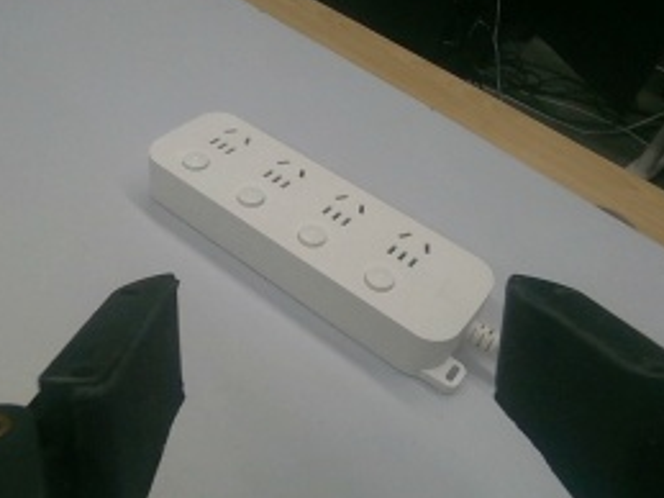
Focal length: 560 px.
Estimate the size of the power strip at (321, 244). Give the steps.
True span ≈ 19.9 cm
Edges: (152, 145), (466, 330)
Span in pixels = √((466 − 152)² + (330 − 145)²) = 364 px
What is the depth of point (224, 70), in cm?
44.9
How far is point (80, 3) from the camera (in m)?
0.500
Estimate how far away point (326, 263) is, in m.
0.276
